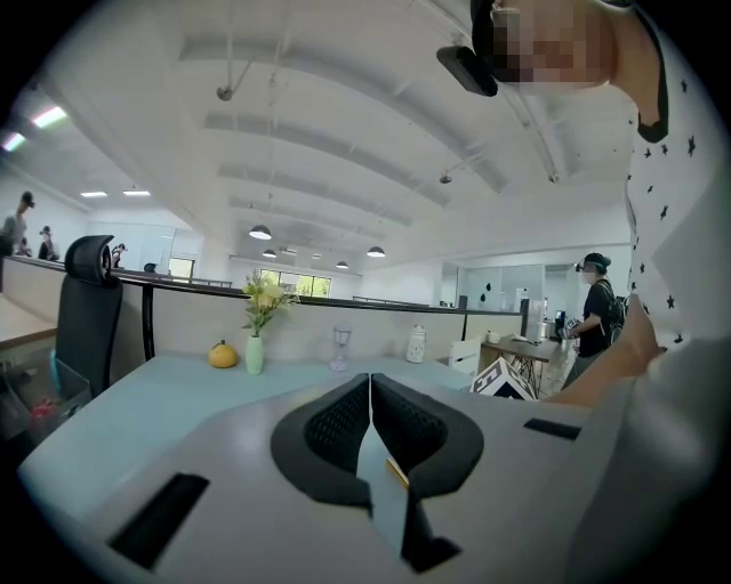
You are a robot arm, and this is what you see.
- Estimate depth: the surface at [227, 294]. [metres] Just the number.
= 0.544
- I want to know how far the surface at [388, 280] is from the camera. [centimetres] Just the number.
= 572.4
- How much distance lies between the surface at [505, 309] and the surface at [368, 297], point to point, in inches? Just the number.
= 168.6
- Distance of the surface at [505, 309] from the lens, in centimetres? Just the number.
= 365.3
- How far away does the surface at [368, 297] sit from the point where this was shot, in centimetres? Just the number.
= 620.3
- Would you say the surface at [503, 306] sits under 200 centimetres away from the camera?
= no
